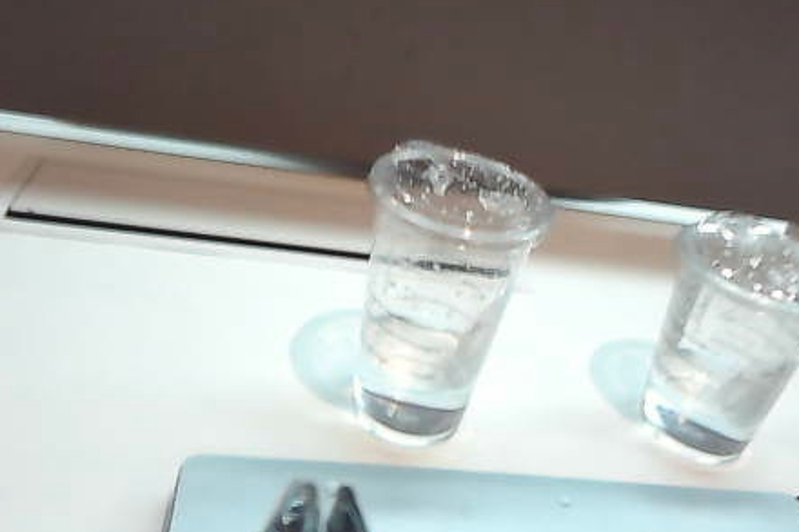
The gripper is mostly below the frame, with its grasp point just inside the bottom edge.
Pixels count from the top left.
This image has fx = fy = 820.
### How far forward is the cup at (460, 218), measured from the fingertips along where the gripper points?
27.6 centimeters

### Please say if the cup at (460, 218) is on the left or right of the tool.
right

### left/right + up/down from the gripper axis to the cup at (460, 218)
right 3.3 centimeters, down 12.8 centimeters

